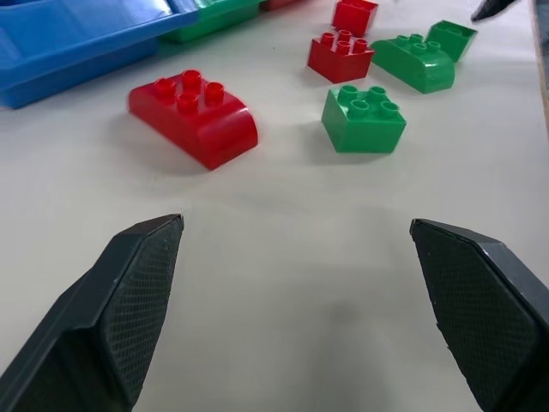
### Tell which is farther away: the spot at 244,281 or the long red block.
the long red block

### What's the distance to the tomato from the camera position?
I can't answer that: there isn't a tomato in the photo.

